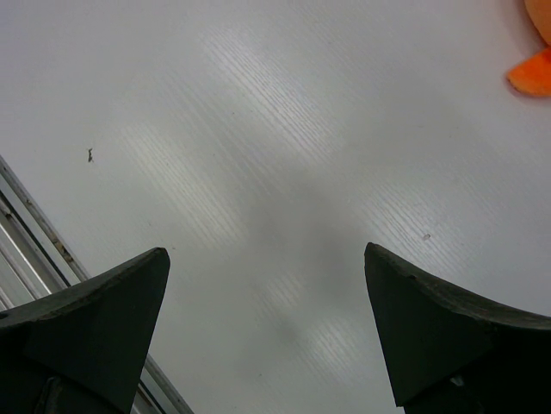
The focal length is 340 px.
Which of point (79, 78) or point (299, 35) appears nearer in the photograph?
point (299, 35)

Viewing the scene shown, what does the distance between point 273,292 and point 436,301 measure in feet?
0.64

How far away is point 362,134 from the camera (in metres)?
0.26

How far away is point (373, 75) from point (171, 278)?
22.9 centimetres

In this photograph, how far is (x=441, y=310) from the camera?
3.09 inches

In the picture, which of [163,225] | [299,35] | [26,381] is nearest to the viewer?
[26,381]

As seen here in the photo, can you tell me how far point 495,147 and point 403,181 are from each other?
6.8 centimetres

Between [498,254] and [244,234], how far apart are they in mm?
188

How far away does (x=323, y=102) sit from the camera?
26.3 cm

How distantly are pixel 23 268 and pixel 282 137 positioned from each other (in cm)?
26.9

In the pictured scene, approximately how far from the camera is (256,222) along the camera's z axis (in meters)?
0.27

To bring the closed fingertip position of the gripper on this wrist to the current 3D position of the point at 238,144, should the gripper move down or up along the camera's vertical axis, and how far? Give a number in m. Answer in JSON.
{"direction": "up", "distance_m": 0.072}

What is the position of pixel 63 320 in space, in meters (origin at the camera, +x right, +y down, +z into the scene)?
(-0.049, 0.025, 0.077)

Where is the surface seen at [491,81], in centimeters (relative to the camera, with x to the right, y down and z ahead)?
(15.4, -9.2, 24.2)

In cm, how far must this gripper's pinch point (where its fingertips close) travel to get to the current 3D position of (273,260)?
12.3

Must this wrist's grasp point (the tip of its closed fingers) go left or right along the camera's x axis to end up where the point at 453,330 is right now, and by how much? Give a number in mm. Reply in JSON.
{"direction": "right", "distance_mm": 43}

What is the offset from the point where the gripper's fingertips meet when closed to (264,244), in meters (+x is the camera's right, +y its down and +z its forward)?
(-0.005, 0.008, 0.122)

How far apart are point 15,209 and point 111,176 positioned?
0.11 metres

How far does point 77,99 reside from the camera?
0.30 meters

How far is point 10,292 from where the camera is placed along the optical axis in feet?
1.04

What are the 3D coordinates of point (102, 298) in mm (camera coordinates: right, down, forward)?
(-49, 25, 94)

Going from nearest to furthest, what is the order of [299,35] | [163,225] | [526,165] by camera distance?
1. [526,165]
2. [299,35]
3. [163,225]

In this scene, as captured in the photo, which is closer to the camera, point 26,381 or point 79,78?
point 26,381

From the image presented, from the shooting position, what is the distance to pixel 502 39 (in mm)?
241

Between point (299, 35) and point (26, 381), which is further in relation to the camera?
point (299, 35)

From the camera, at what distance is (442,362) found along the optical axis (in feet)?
0.26

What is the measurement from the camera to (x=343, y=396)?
0.26m
